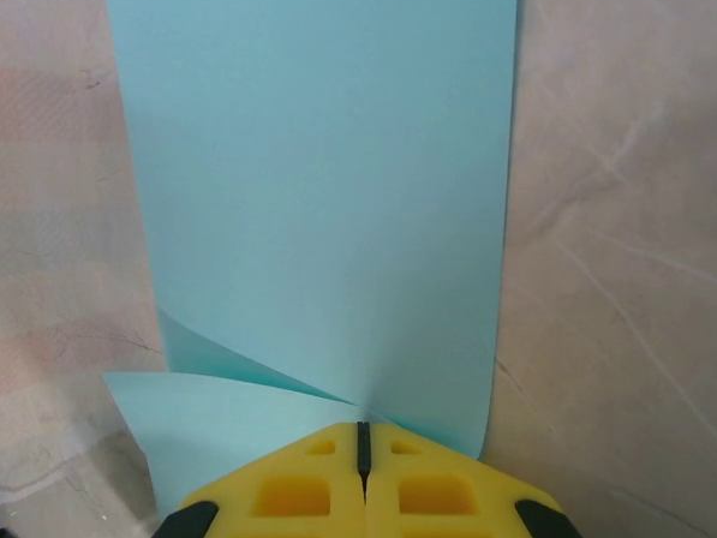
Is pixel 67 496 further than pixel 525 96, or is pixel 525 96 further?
pixel 67 496

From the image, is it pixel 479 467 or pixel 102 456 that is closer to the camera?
pixel 479 467

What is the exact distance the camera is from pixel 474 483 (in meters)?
0.067

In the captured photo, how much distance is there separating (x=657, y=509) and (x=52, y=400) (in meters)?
0.244

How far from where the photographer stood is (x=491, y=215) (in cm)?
7.0

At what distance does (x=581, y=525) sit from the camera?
0.231 ft

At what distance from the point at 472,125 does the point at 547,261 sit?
0.022 metres

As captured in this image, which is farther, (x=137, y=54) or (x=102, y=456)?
(x=102, y=456)

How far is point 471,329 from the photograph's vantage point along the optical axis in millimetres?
76

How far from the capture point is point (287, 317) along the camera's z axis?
0.103 m

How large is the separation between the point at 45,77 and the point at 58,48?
0.052ft

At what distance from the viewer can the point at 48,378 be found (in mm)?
217

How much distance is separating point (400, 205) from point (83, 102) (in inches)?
4.66

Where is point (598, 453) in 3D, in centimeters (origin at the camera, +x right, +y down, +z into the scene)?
(3.4, 2.6, 6.7)

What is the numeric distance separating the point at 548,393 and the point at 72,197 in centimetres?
16.2

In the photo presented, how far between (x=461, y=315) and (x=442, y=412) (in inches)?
0.74

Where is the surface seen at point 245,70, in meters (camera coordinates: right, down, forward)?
(-0.023, -0.041, 0.096)

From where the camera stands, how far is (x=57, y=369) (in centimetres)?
20.7

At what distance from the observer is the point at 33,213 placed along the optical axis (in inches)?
7.40

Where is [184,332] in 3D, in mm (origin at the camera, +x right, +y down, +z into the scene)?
(-49, 18, 132)

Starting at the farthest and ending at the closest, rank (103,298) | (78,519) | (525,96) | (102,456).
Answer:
(78,519), (102,456), (103,298), (525,96)

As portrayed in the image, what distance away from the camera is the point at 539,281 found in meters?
0.067

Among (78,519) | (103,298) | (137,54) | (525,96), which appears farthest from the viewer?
(78,519)
